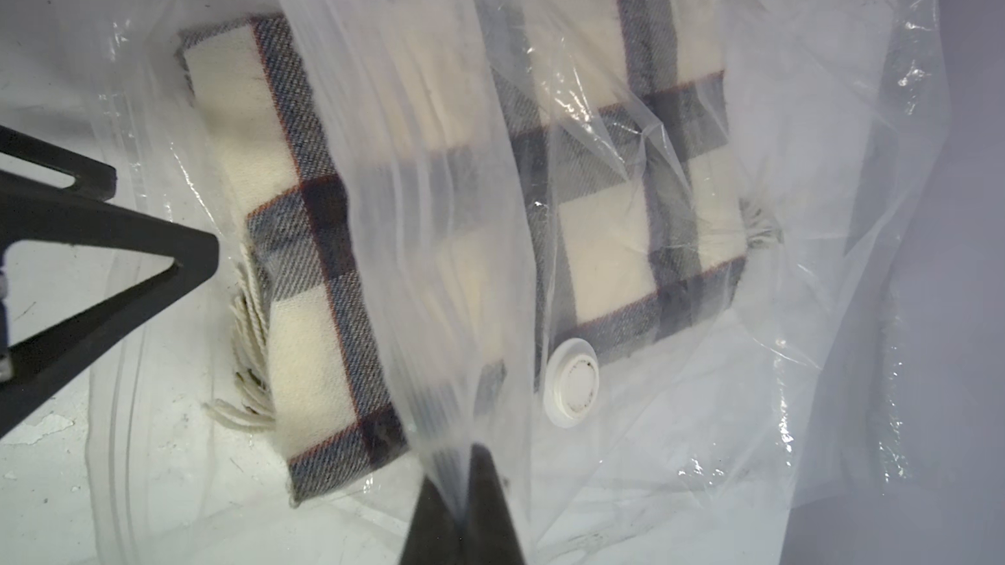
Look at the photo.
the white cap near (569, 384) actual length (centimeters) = 6.9
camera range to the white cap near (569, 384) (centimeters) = 32.5
